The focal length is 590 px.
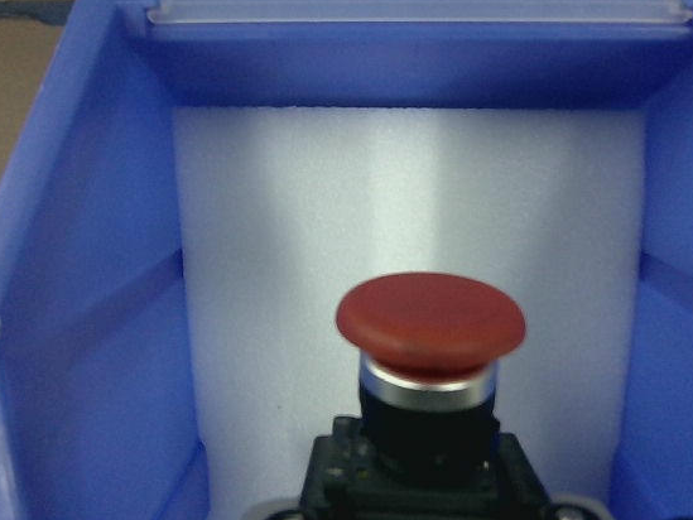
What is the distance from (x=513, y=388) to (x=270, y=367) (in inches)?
3.87

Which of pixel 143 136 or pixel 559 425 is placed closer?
pixel 143 136

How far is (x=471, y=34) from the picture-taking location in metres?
0.170

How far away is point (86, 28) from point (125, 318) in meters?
0.084

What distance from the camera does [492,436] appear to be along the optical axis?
0.136 m

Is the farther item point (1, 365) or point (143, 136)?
point (143, 136)

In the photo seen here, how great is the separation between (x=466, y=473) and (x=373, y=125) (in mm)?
130

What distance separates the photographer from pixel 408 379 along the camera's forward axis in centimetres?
12.5

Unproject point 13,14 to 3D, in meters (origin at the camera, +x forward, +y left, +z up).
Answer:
(0.241, 0.134, 0.099)

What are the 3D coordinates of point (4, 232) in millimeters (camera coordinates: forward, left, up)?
(132, 75, 6)

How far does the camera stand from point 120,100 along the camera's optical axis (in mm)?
173

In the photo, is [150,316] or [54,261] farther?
[150,316]

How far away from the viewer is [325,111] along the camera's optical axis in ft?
0.704

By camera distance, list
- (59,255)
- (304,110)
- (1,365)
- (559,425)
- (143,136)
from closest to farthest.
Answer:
(1,365) → (59,255) → (143,136) → (304,110) → (559,425)

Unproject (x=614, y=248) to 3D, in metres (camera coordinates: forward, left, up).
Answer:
(0.219, -0.101, 0.005)

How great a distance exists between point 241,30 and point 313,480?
0.125 meters

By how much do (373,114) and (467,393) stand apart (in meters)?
0.121

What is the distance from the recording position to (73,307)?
0.495ft

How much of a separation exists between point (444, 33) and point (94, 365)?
136mm

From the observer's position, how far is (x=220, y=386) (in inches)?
9.50

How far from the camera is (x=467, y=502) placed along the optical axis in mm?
123

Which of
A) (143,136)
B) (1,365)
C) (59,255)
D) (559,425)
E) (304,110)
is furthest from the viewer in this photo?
(559,425)

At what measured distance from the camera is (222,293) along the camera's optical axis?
23.2 cm
